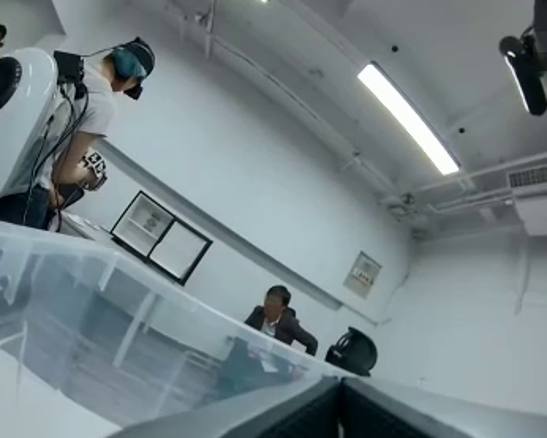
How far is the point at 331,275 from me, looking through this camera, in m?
2.92 meters.
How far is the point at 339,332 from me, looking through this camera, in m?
2.87 meters.
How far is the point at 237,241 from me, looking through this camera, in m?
2.79 meters.
